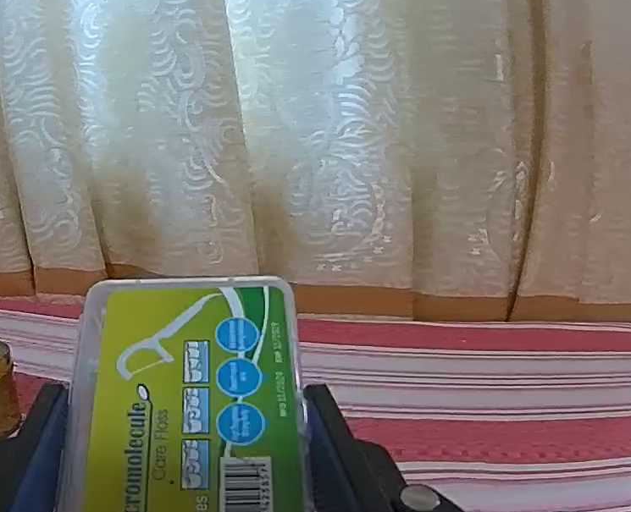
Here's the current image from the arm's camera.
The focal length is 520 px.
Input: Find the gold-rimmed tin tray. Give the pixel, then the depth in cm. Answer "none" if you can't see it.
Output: none
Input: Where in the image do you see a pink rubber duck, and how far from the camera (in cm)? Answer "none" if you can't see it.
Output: none
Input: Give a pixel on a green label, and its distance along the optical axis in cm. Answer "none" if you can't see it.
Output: (x=189, y=440), 9.6 cm
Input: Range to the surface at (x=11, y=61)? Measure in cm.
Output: 41.1
